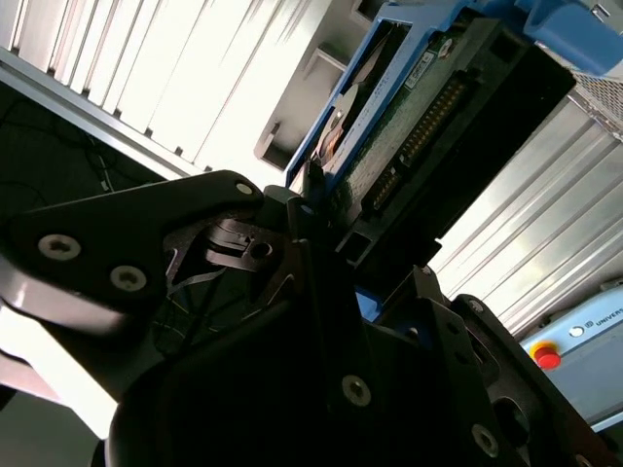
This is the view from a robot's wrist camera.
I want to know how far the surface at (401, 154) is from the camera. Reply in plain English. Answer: The surface at (401, 154) lies at roughly 4.6 inches from the camera.
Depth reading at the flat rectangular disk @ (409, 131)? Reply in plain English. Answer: The image puts the flat rectangular disk @ (409, 131) at a depth of 4.5 inches.
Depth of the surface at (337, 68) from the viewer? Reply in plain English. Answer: Measured from the camera, the surface at (337, 68) is 15.1 inches away.
